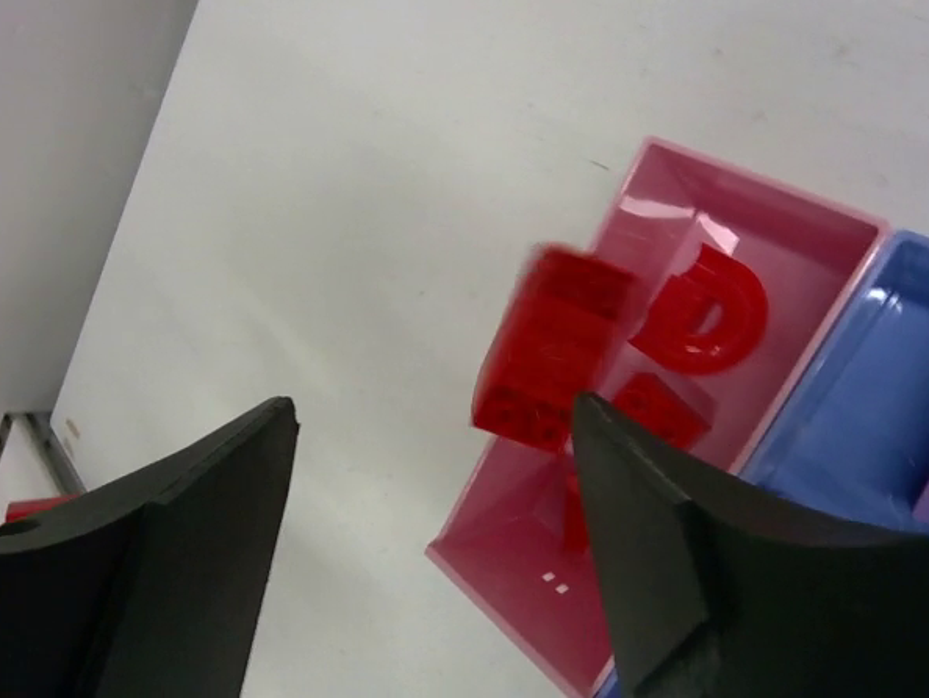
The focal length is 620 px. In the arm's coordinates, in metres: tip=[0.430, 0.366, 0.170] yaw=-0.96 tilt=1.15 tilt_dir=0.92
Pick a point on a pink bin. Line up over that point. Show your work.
Pink bin: pixel (682, 201)
Going straight down, the gripper lands at: (525, 412)
Gap right in the picture ≈ 0.036 m
Gap up in the picture ≈ 0.077 m
Picture right, in the arm's axes = (cos(yaw), sin(yaw)) = (cos(-0.96), sin(-0.96)) = (0.574, -0.819)
Picture up, in the arm's axes = (-sin(yaw), cos(yaw)) = (0.819, 0.574)
Move = gap right × picture right + gap up × picture up = 0.036 × (0.574, -0.819) + 0.077 × (0.819, 0.574) = (0.084, 0.015) m
Goal = tip + move = (0.430, 0.366) + (0.084, 0.015) = (0.514, 0.381) m
Length of the move = √(0.084² + 0.015²) = 0.085 m
Lined up before the move (within 0.02 m)? 0.085 ≥ 0.02, so no
